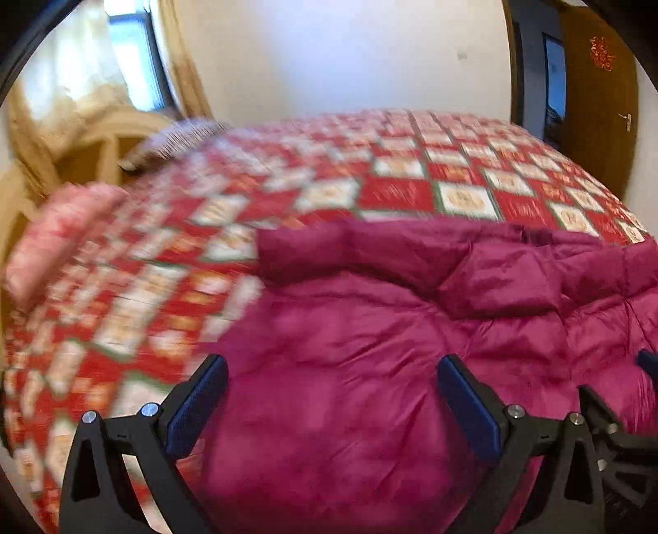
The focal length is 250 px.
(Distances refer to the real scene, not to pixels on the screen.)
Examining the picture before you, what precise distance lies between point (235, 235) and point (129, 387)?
23.3cm

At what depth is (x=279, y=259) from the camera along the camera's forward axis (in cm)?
16.0

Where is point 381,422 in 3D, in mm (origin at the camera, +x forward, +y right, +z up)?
(99, 22, -62)

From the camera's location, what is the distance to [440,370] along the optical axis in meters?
0.102

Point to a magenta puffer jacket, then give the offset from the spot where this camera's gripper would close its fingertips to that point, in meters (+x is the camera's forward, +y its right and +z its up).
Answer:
(370,329), offset (0.008, 0.022, 0.009)

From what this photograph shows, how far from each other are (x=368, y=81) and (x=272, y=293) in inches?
82.60

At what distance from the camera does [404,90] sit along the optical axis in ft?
4.937

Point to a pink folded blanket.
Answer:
(58,234)

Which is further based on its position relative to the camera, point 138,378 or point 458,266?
point 138,378

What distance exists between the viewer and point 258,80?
1549mm

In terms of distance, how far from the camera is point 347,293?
0.156m

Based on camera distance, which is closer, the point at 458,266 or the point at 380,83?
the point at 458,266

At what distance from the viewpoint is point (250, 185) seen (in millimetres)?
452

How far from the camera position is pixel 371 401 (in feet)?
0.354

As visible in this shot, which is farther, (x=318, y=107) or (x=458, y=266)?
(x=318, y=107)

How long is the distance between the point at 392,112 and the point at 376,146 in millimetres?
697

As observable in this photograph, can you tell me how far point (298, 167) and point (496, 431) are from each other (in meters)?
0.514

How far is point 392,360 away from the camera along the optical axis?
12.4 cm

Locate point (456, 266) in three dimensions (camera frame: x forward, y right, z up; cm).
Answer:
(14.3, 7.7, 1.1)
